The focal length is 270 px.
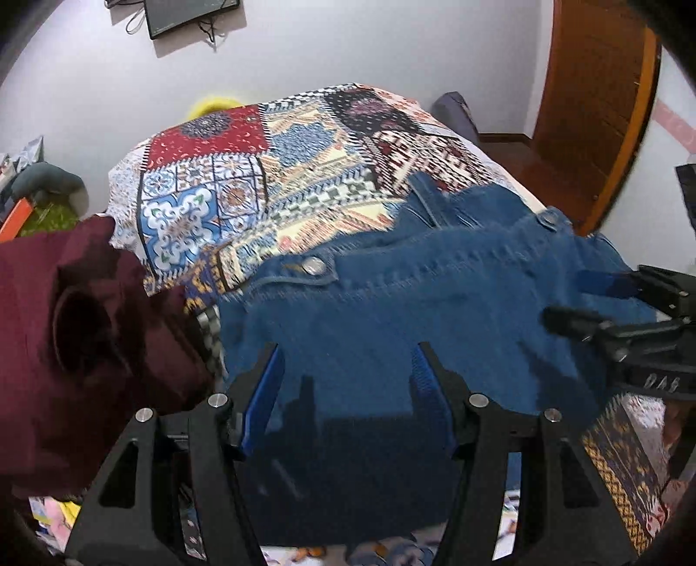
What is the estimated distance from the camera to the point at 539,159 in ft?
4.73

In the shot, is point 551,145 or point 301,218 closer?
point 301,218

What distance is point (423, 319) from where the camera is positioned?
185 millimetres

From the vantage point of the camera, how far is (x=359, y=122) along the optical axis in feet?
1.42

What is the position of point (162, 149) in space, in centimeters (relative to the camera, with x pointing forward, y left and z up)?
(36.3, 34.7, 24.6)

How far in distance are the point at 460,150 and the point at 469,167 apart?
46 mm

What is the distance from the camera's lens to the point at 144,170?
0.34 metres

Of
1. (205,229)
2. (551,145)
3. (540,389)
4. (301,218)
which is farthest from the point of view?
(551,145)

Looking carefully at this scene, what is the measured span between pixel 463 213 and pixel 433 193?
0.167 feet

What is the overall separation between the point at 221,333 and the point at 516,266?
0.26 meters

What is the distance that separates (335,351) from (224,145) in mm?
442

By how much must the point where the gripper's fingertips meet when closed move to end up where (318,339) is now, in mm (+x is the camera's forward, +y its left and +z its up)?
(50, 21, -5)

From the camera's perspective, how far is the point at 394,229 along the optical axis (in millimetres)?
238

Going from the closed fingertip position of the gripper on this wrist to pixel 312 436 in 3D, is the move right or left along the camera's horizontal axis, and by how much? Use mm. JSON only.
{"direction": "left", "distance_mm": 21}

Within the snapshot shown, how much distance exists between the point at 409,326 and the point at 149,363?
0.17 metres

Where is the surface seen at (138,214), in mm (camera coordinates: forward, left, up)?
(309, 324, 102)

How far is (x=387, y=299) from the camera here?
0.20m

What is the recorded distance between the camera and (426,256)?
214 millimetres

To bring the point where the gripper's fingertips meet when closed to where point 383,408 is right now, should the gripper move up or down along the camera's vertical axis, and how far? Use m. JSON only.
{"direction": "down", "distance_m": 0.045}

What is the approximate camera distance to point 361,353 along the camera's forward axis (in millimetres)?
177

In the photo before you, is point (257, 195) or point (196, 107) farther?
point (196, 107)

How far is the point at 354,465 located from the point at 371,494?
0.83 inches

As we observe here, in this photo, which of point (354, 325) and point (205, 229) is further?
point (205, 229)

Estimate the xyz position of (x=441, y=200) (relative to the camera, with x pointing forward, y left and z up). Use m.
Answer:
(0.250, -0.093, 0.081)

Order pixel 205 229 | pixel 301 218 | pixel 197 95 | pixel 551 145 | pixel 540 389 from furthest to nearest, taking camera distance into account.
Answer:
pixel 551 145, pixel 197 95, pixel 205 229, pixel 301 218, pixel 540 389

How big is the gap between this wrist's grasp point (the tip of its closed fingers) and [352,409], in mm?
50

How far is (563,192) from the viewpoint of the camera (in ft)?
3.96
